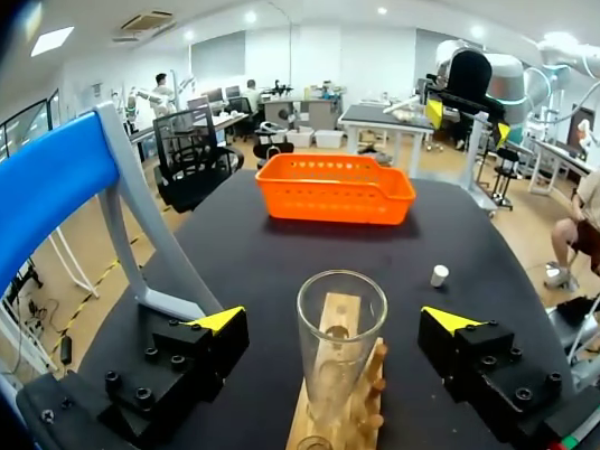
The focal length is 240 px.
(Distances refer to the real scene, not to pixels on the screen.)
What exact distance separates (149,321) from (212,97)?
5.90 metres

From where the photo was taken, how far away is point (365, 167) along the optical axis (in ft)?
1.65

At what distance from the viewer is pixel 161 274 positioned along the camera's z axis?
13.72 inches

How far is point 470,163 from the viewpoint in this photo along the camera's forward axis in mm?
1879

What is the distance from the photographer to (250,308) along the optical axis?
29.5 centimetres

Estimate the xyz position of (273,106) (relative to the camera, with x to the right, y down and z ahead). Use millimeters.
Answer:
(-464, -1871, 3449)

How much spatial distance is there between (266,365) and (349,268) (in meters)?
0.19

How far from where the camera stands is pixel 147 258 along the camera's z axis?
5.180 ft

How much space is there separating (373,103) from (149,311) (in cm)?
348.0

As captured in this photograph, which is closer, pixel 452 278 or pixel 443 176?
pixel 452 278

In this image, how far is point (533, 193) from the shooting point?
7.236 feet

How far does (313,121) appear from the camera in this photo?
3.51 metres

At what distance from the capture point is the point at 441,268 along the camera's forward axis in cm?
28.9

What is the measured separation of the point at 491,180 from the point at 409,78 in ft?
9.59

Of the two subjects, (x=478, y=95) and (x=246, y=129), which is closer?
(x=478, y=95)

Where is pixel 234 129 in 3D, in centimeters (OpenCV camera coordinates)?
(-134.1, -187.7, 433.4)

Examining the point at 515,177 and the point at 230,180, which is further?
the point at 515,177

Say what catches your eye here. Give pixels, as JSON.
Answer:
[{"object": "clear glass test tube", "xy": [341, 336]}]
